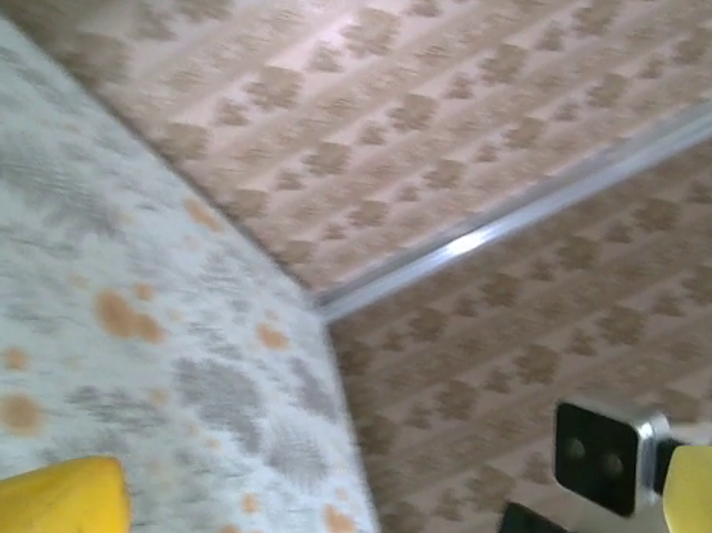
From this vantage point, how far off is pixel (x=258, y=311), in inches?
29.1 inches.

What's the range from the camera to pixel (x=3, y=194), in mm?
436 millimetres.

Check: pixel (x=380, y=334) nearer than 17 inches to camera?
No.

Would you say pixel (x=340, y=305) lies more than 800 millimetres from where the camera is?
Yes.

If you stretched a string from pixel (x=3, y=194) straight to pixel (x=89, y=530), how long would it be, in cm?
42.0 centimetres.

